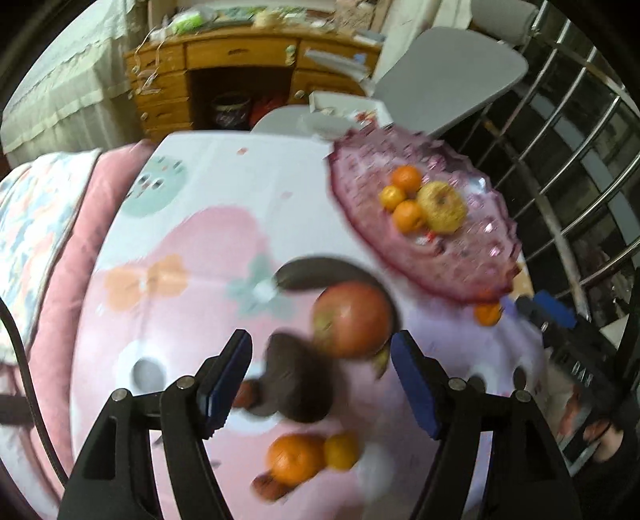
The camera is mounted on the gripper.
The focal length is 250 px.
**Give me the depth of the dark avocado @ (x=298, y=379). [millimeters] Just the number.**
165

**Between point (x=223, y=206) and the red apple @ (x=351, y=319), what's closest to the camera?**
red apple @ (x=351, y=319)

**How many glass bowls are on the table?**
One

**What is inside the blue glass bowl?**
The bowl is pink, and it holds small orange and yellow fruit.

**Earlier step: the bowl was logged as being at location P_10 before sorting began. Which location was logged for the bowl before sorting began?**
P_10

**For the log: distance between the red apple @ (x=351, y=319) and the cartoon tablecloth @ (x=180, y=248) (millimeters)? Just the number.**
200

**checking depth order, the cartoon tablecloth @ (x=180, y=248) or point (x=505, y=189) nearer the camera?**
cartoon tablecloth @ (x=180, y=248)

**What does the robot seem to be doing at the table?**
It seems to be sorting fruit and vegetables from the table into a bowl.

